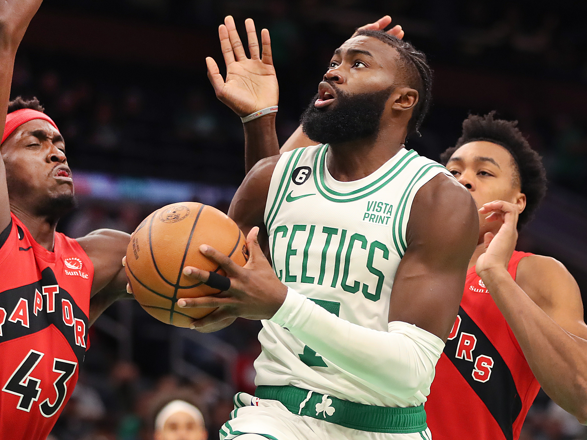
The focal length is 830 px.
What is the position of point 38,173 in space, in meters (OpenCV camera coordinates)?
(-1.34, -0.25, 4.38)

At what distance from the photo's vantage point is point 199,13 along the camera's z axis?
1640cm

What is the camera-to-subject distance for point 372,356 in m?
3.00

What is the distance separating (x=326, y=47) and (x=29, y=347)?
508 inches

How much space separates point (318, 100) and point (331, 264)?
80 cm

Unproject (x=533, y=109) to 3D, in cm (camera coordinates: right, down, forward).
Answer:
(502, -232, 1740)

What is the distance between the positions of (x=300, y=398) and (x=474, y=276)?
1606mm

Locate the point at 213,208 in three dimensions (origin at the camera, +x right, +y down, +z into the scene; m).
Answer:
(-0.31, -0.04, 3.22)

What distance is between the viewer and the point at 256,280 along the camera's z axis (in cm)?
282

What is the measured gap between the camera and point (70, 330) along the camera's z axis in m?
4.17

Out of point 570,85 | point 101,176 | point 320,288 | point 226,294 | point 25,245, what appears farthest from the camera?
point 570,85

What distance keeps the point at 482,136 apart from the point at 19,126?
269cm

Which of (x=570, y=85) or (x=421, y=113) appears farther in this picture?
(x=570, y=85)

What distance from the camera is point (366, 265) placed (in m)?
3.44

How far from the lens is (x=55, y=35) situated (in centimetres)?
1484

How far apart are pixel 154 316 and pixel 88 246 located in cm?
162

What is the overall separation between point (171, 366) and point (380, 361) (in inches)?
326

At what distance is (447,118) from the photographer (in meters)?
16.8

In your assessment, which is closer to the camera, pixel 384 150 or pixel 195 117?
pixel 384 150

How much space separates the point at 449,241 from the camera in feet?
11.0

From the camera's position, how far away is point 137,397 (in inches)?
386

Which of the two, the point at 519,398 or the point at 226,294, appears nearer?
the point at 226,294

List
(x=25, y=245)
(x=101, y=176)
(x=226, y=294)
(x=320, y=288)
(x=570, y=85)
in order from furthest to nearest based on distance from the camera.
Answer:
(x=570, y=85) > (x=101, y=176) > (x=25, y=245) > (x=320, y=288) > (x=226, y=294)
